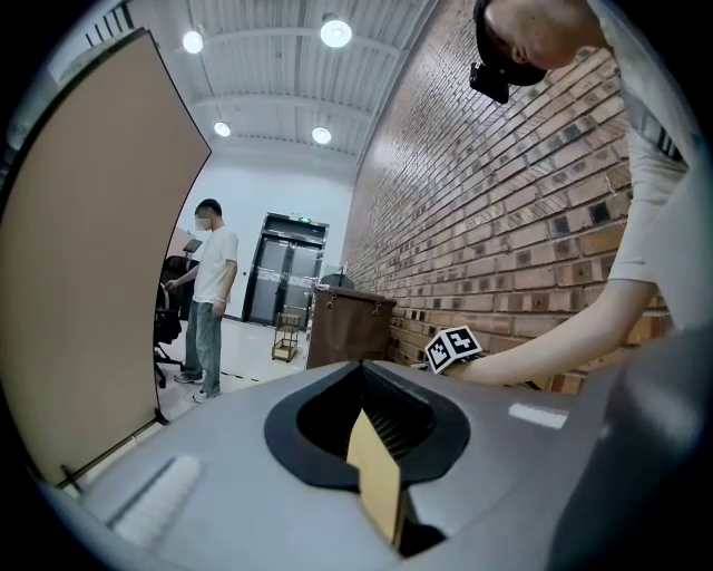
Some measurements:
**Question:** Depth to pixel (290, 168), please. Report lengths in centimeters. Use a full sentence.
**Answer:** Pixel (290, 168) lies at roughly 439.0 centimeters from the camera.

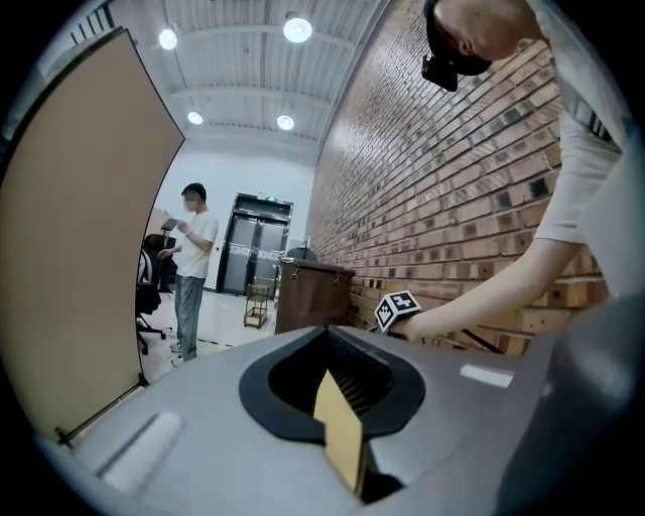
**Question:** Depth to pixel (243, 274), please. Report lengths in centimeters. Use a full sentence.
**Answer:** Pixel (243, 274) lies at roughly 414.3 centimeters from the camera.

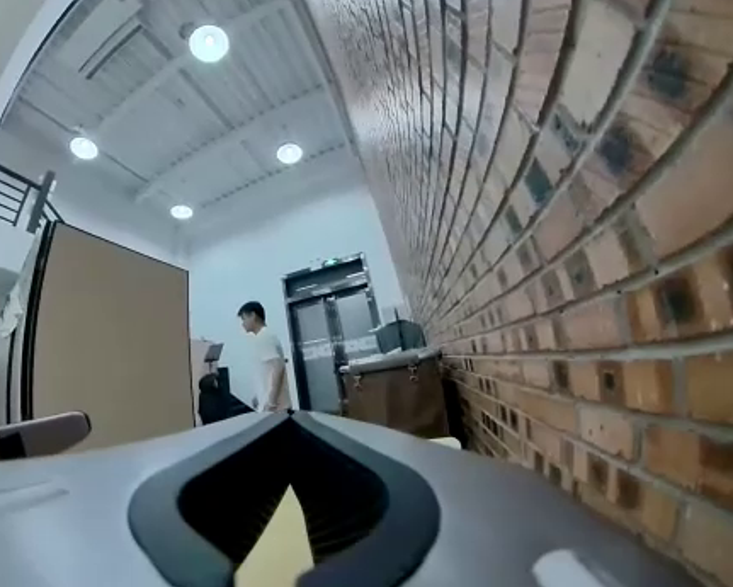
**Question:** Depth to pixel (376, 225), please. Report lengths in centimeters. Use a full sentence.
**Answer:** Pixel (376, 225) lies at roughly 522.7 centimeters from the camera.

